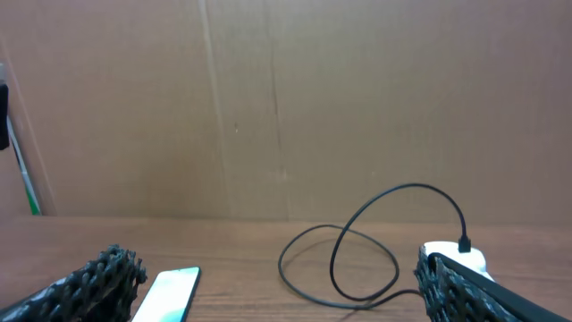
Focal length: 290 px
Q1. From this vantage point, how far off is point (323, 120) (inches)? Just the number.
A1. 23.7

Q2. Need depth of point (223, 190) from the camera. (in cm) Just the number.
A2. 71.1

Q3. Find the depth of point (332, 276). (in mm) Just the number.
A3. 362

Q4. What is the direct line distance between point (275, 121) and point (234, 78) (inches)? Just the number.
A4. 5.1

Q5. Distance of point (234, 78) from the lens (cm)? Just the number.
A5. 63.0

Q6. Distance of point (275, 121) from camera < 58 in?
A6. Yes.

